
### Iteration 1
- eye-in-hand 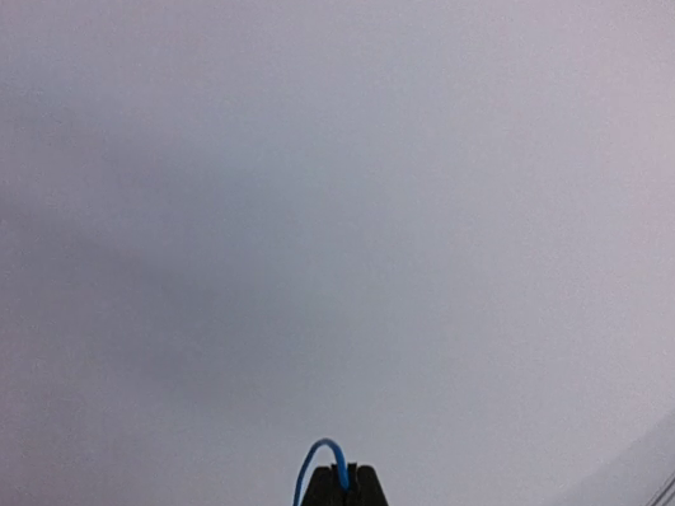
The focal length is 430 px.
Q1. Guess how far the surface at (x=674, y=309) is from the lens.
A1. About 41.2 cm

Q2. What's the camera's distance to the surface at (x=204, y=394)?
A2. About 31.4 cm

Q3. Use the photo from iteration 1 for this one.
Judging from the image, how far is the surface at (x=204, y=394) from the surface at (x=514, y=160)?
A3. About 29.6 cm

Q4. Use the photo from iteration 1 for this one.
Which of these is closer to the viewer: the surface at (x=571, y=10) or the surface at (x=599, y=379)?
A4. The surface at (x=571, y=10)


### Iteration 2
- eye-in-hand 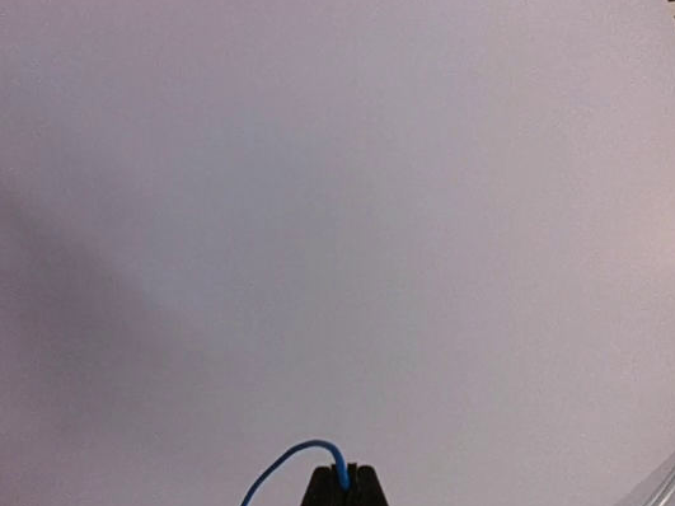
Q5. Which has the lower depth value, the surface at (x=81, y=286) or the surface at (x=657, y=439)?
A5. The surface at (x=81, y=286)

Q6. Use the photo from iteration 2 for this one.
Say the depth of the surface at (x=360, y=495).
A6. About 7.6 cm


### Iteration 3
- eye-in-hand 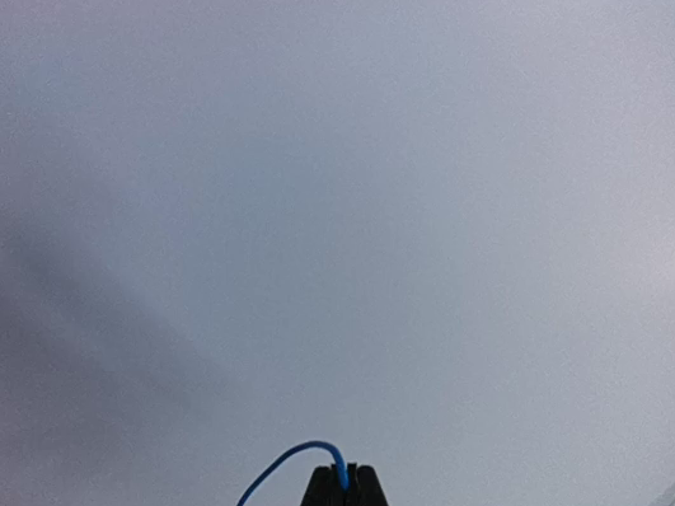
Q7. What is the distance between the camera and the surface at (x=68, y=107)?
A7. About 12.3 cm


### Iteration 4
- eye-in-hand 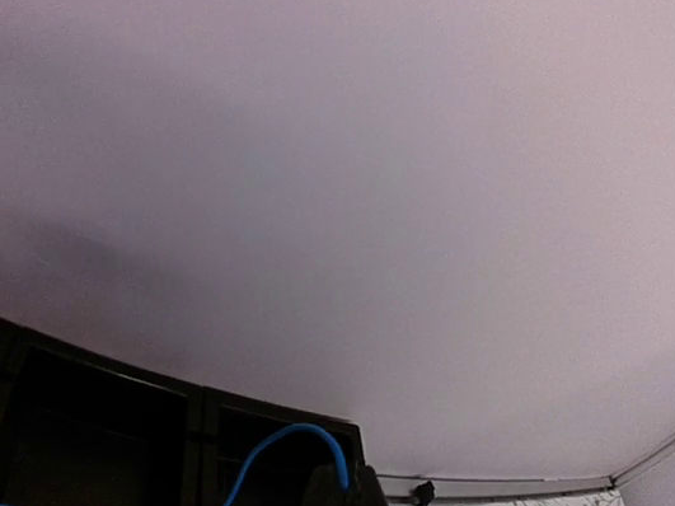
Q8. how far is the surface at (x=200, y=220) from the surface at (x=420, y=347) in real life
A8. About 15.3 cm


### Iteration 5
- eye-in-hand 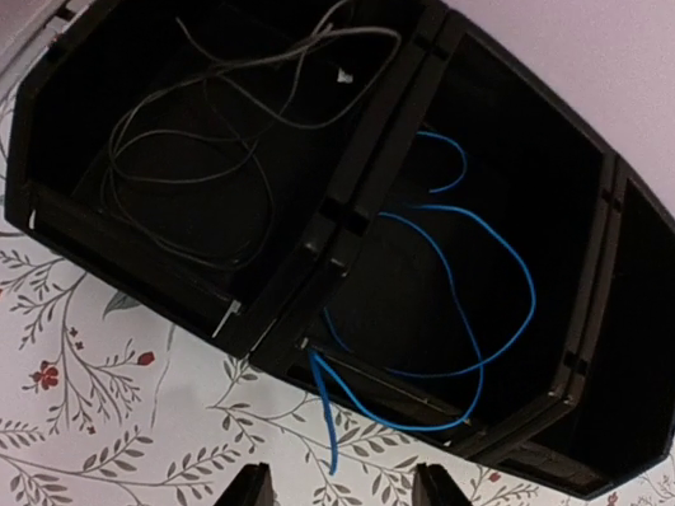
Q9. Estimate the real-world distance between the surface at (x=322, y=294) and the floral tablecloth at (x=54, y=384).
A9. About 13.8 cm

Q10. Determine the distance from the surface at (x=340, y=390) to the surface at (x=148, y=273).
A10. About 9.2 cm

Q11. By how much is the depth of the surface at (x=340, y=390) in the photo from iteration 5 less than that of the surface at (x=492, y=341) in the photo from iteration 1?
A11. 17.8 cm

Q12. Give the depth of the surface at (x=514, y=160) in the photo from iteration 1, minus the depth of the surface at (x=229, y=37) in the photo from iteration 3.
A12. 16.7 cm

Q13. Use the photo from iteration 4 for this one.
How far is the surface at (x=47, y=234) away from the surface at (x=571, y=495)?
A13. About 74.6 cm

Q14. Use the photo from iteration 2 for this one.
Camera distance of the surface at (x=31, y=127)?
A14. About 16.2 cm

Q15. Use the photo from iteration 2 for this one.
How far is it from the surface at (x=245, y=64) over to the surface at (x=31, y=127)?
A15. About 10.7 cm

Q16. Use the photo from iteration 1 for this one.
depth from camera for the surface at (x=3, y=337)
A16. About 26.3 cm

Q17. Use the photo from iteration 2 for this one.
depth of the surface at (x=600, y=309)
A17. About 33.2 cm

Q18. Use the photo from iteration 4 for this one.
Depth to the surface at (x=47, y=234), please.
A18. About 17.2 cm

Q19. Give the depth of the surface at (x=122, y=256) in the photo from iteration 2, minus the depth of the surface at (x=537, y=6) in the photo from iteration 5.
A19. 3.5 cm

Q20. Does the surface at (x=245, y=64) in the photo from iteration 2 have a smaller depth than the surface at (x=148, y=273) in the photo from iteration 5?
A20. No

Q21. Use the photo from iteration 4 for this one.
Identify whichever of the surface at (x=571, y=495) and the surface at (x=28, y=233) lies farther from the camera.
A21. The surface at (x=571, y=495)

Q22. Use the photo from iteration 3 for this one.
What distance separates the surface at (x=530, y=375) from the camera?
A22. About 23.8 cm

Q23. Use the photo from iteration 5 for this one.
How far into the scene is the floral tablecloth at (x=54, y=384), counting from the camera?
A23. About 16.7 cm

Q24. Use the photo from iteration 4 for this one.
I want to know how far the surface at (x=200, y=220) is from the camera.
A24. About 18.0 cm

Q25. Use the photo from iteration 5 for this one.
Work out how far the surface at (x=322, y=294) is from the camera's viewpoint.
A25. About 14.4 cm

